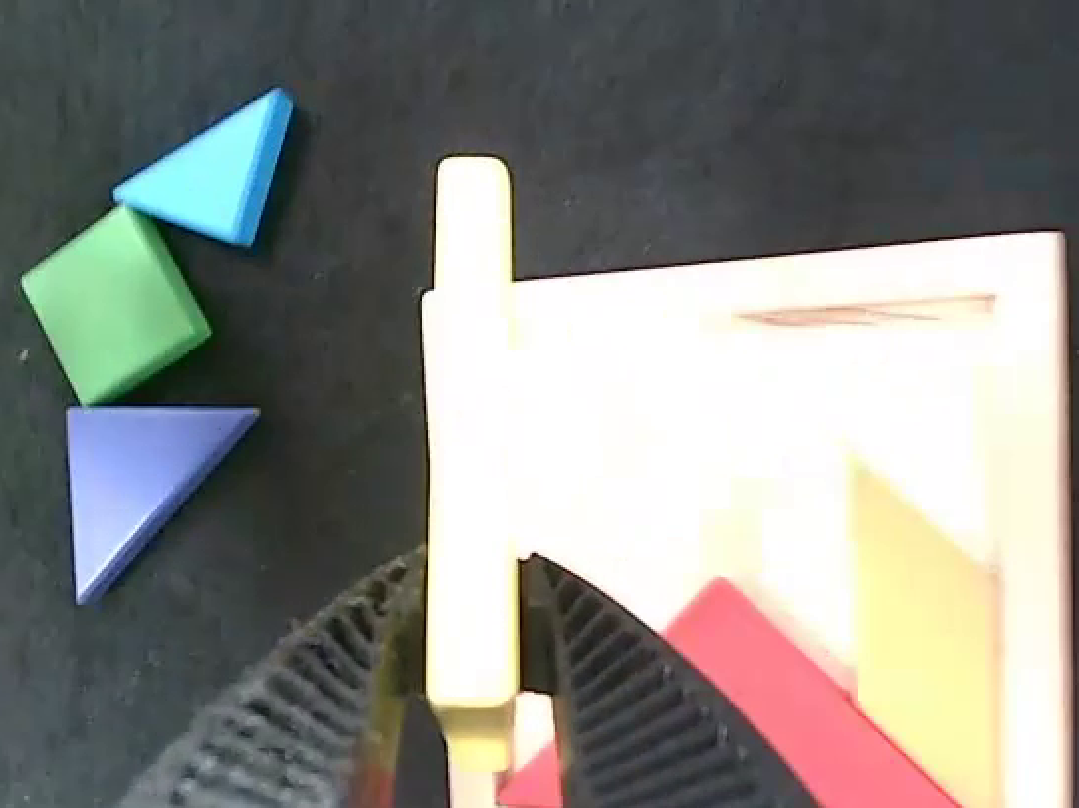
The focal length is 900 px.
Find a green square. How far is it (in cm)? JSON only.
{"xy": [116, 309], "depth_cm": 21.8}
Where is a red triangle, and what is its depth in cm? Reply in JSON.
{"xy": [864, 781], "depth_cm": 17.9}
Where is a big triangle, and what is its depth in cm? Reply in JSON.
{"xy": [138, 458], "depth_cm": 22.2}
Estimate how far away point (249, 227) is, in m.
0.21
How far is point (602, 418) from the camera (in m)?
0.20
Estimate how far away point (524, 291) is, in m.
0.20
